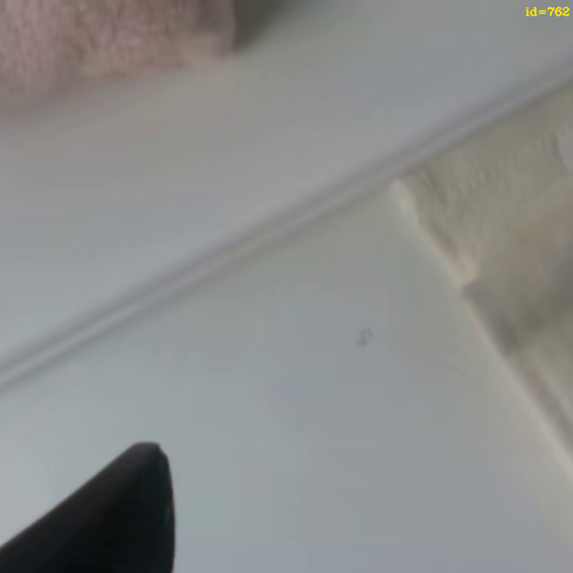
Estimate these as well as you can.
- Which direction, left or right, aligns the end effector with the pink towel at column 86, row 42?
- Left
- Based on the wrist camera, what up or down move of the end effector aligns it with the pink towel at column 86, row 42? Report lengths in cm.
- Up by 6.4 cm
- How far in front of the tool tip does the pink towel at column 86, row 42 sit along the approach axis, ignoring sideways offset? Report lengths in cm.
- 5.6 cm
